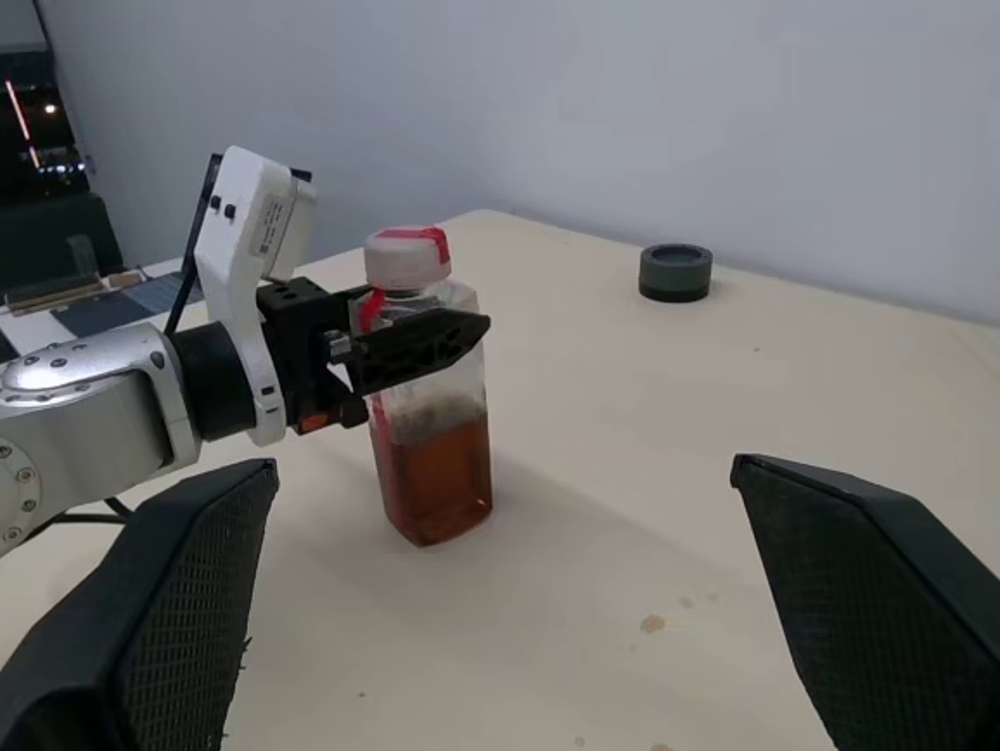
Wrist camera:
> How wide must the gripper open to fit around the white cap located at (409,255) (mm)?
35
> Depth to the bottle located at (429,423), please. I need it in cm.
32.0
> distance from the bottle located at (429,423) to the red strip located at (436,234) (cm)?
8.7
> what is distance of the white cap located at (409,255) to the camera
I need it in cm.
28.3
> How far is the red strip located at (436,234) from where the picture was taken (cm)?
29.0
